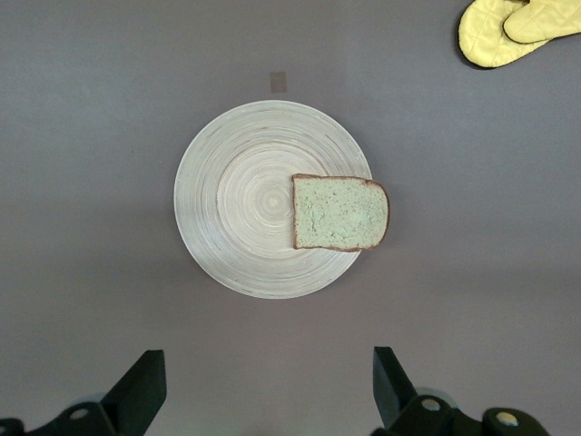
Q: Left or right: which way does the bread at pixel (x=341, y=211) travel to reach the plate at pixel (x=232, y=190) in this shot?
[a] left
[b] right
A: a
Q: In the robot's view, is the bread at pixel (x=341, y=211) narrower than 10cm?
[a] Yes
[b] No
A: b
